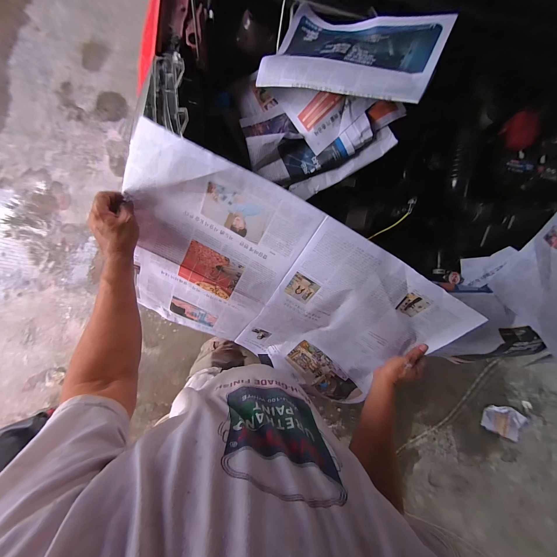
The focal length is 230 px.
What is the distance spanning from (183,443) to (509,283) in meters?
0.83

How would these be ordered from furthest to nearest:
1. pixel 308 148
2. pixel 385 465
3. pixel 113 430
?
pixel 308 148 > pixel 385 465 > pixel 113 430

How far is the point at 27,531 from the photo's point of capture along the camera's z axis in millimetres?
151

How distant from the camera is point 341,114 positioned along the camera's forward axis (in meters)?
0.61

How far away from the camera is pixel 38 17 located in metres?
1.42

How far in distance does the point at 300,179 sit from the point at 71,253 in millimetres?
1405

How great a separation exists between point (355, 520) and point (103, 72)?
2.29 metres

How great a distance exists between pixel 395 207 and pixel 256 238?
552 mm

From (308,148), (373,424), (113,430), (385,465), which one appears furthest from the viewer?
(308,148)

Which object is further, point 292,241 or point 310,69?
point 310,69

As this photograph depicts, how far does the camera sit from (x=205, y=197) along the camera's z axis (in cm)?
46.0

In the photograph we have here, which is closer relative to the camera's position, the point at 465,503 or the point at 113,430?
the point at 113,430

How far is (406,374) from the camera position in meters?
0.51

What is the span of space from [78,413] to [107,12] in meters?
2.40

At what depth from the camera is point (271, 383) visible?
16.44 inches

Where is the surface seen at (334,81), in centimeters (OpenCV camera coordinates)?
(12.4, -43.8, 52.2)

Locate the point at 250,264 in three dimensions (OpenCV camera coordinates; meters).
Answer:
(-0.063, -0.031, 0.531)

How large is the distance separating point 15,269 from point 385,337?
6.084 ft

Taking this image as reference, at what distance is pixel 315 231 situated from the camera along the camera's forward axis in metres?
0.45

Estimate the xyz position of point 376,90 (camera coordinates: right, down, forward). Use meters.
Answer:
(0.207, -0.398, 0.495)

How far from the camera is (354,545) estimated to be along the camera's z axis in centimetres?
18.8

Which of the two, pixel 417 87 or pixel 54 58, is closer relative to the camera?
pixel 417 87

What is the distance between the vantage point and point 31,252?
4.261 ft
